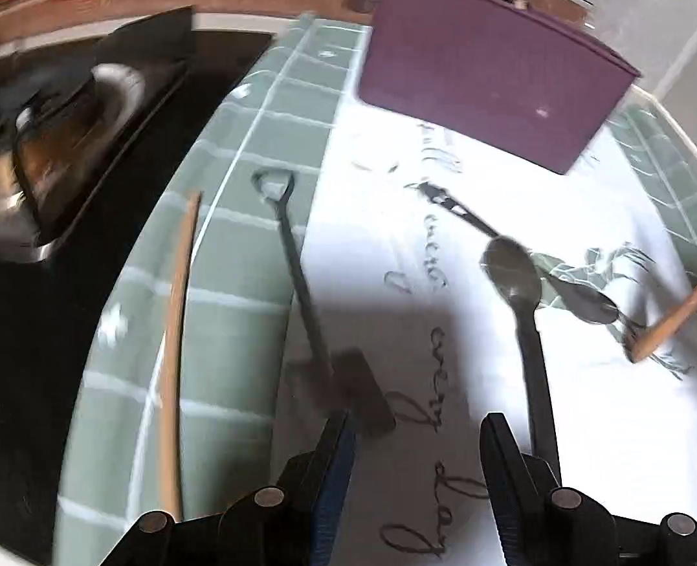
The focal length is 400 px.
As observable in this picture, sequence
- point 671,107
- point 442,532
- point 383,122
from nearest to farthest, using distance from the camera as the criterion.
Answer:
point 442,532 → point 383,122 → point 671,107

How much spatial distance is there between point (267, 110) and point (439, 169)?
0.12 meters

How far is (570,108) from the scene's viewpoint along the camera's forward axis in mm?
230

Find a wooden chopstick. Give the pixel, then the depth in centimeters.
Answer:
[178, 347], 14.7 centimeters

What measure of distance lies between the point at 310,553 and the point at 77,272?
162 millimetres

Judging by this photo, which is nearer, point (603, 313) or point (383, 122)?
point (603, 313)

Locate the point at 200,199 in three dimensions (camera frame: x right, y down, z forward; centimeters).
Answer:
(-7.7, -4.3, 19.1)

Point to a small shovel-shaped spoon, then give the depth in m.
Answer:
(310, 301), 0.172 m

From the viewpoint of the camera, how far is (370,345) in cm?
16.5

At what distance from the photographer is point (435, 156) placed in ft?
0.83

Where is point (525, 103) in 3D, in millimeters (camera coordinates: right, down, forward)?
(118, -130, 239)

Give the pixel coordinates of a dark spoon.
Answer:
(518, 282)

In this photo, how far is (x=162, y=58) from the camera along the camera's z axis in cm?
25.0

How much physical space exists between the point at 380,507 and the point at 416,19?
269 millimetres

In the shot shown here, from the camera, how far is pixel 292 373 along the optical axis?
152mm

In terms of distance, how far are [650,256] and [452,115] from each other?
0.19m

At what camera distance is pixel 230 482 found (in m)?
0.12

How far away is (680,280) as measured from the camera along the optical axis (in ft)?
0.78

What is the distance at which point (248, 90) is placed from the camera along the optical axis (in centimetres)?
25.6

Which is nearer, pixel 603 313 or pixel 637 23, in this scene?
pixel 603 313
